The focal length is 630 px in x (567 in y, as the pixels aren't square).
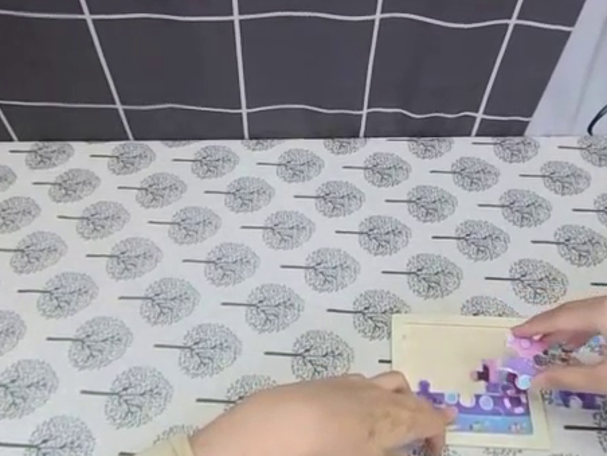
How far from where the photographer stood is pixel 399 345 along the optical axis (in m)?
0.517

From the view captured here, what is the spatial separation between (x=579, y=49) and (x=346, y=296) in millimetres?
331

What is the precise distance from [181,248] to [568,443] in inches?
14.00

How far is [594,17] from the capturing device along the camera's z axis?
0.530 meters

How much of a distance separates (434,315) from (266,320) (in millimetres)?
139

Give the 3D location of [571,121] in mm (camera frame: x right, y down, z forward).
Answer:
(279, -123, 636)

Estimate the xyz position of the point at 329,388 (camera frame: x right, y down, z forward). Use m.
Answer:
(0.016, 0.103, 0.386)

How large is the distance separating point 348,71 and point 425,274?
223 mm

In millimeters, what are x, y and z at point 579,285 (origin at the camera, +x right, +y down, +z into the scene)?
(239, 55, 548)

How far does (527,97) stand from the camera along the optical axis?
61.6 centimetres

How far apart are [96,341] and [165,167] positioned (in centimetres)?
20.9

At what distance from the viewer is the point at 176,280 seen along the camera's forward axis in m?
0.567

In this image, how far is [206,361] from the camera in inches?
20.34

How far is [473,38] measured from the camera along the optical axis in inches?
21.91

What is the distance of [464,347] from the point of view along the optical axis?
515mm

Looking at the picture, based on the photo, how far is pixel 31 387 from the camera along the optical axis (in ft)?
1.668

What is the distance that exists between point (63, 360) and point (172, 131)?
10.70 inches

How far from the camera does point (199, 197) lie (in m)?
0.624
